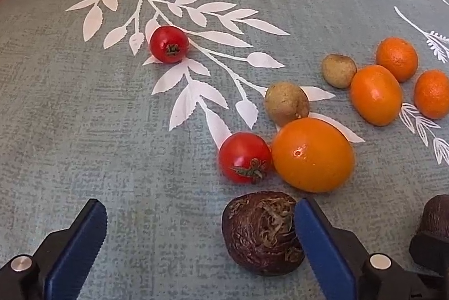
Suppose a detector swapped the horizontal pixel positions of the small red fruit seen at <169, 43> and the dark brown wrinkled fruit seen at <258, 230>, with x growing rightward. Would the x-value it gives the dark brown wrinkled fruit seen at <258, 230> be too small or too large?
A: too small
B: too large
A
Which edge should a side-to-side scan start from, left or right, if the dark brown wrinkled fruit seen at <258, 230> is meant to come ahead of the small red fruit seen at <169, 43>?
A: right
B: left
A
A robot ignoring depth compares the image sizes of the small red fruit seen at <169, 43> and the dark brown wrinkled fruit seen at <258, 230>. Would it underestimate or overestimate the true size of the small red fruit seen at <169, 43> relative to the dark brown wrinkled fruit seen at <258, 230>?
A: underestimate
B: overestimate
A
